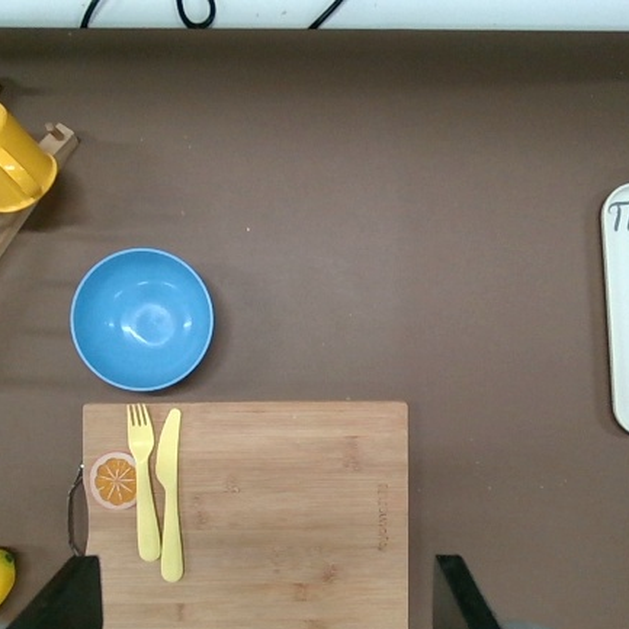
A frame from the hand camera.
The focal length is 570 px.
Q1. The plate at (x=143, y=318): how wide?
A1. 0.13 metres

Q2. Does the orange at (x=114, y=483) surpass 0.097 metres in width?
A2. no

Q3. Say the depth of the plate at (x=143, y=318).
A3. 0.57 metres

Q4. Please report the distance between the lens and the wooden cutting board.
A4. 0.57 metres

